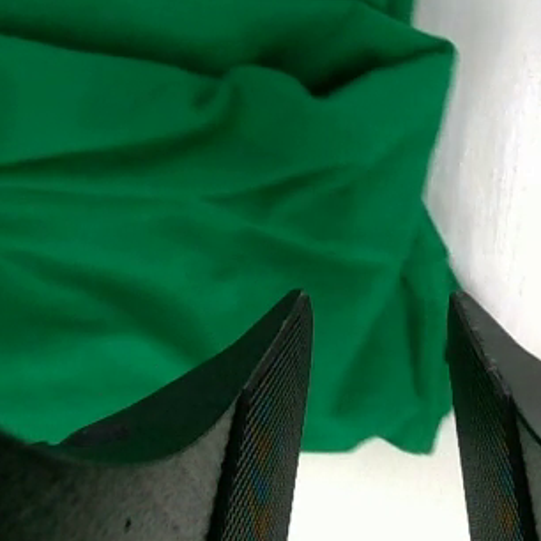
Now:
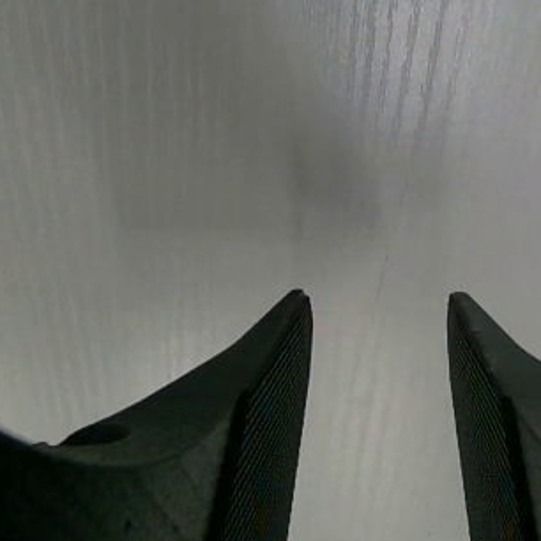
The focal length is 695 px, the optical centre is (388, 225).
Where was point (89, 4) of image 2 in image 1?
hidden
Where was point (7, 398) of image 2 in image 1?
hidden
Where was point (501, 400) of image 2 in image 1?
on the gripper
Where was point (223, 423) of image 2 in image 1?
on the gripper
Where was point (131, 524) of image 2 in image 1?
on the gripper
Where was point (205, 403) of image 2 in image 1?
on the gripper
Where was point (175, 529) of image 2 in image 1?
on the gripper
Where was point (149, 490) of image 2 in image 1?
on the gripper
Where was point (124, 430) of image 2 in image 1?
on the gripper
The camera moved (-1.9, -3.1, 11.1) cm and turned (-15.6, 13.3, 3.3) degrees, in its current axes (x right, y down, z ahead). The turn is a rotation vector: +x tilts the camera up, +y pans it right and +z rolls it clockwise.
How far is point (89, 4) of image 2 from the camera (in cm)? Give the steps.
Match in image 1: hidden, so can't triangulate
Depth by eye ≈ 12.7 cm
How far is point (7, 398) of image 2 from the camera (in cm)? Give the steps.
Match in image 1: hidden, so can't triangulate
Depth by eye ≈ 16.6 cm
